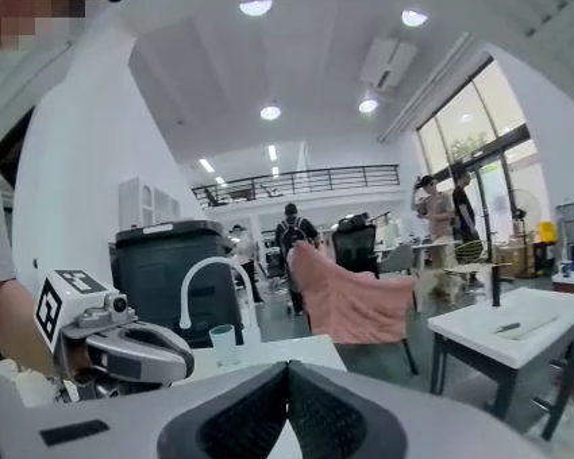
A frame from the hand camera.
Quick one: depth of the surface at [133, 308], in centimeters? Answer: ~76 cm
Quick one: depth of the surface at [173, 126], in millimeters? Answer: ~5922 mm
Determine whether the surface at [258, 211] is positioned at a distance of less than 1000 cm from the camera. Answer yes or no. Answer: yes
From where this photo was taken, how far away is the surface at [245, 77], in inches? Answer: ~191 in
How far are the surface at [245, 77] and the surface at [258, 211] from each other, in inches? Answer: ~151 in
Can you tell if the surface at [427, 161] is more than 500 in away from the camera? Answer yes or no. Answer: no
